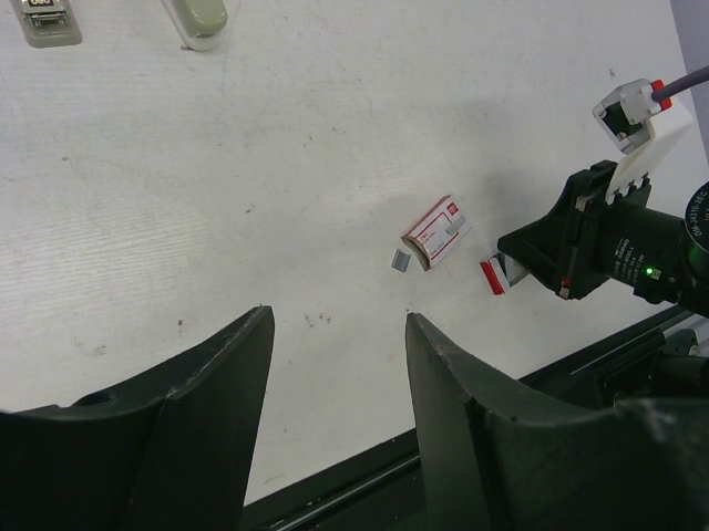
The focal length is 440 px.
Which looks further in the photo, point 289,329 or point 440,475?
point 289,329

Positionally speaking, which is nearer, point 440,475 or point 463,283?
point 440,475

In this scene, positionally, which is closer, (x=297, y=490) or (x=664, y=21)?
(x=297, y=490)

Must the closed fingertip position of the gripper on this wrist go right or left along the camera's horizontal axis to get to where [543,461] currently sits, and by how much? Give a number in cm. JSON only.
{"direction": "right", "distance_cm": 2.6}

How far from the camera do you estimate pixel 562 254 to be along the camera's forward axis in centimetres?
34.3

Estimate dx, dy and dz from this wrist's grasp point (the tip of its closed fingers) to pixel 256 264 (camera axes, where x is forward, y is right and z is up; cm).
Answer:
(18.7, -6.9, 2.1)

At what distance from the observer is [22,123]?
0.279 m

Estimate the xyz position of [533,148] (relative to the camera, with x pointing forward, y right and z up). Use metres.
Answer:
(0.482, 0.202, 0.135)

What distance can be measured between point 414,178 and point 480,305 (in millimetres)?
140

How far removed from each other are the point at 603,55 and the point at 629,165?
35.7 centimetres

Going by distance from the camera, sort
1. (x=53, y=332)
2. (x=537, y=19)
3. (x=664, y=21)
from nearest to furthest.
(x=53, y=332)
(x=537, y=19)
(x=664, y=21)

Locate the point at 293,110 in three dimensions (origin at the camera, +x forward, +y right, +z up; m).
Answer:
(0.361, -0.049, 0.133)

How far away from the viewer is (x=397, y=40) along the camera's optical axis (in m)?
0.415

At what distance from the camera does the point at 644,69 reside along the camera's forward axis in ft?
1.945

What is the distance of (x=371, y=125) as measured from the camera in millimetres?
394

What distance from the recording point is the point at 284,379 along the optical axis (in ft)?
1.107

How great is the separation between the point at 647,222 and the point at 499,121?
21.1 centimetres

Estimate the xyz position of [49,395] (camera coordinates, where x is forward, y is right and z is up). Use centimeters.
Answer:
(27.1, -19.1, -7.9)

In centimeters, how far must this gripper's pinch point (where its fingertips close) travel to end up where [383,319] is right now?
23.5

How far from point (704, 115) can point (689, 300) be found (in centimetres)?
55.2

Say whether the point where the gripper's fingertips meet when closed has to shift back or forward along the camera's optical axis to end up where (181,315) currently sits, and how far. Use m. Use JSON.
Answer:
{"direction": "forward", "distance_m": 0.160}

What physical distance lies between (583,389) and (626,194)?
25.2 cm

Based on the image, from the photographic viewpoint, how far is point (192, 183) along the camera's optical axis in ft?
1.054

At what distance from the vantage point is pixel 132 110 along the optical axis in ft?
1.010

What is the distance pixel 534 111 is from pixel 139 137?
0.410 meters

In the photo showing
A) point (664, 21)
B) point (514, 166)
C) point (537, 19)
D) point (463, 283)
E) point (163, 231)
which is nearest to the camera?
point (163, 231)

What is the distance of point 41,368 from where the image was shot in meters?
0.271
